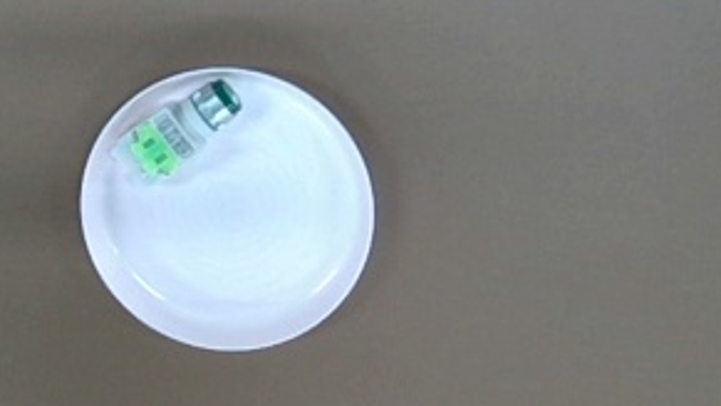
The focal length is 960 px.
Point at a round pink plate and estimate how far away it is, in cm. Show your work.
Position in the image: (226, 209)
Edge pixels: (80, 209), (375, 209)
Size in the image = 375 - 80 = 295 px
True size: about 18.6 cm
Depth = focal length * true size / size in the image = 960 * 18.6 / 295 = 60.5 cm
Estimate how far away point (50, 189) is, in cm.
63.1
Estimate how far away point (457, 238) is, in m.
0.605
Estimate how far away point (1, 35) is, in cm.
61.0
